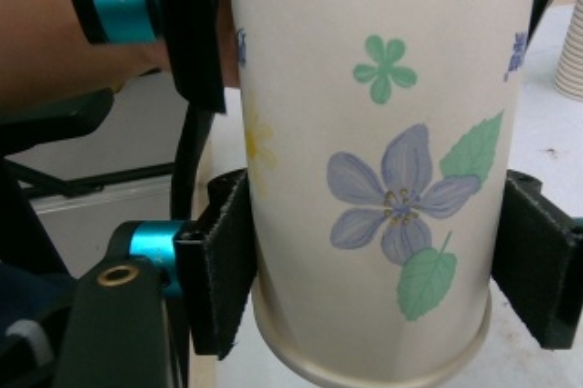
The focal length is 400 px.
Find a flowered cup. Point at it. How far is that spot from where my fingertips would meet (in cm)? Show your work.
Where the fingertips would meet: at (369, 241), depth ≈ 11.2 cm
Flowered cup: at (379, 79), depth ≈ 6.6 cm
Ahead = object depth − fingertip depth = 6.6 − 11.2 = -4.6 cm
Right of the fingertips ≈ -0.2 cm
Down from the fingertips ≈ -3.0 cm
Straight-line distance = √(ahead² + right² + down²) = √((-4.6)² + (-0.2)² + (-3.0)²) = 5.5 cm
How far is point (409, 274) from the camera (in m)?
0.081
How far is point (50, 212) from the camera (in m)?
1.301
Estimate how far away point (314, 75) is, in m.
0.067
